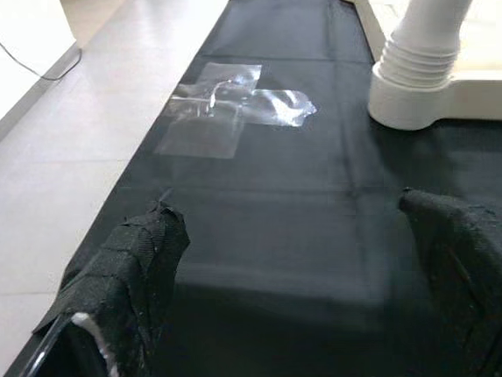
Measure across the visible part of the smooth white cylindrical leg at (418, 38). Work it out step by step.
True size ≈ 5.0 cm
Endpoints: (394, 31), (458, 50)
Size in the image = √((458 - 394)² + (50 - 31)²) = 67 px
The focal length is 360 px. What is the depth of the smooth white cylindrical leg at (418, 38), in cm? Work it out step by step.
Distance from the camera = focal length · true size / size in the image = 360 · 5.0 / 67 = 26.9 cm
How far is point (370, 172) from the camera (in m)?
0.266
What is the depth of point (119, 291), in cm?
6.4
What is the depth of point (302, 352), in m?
0.180
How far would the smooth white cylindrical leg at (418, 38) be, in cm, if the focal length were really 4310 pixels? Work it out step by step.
Distance from the camera = focal length · true size / size in the image = 4310 · 5.0 / 67 = 321.6 cm
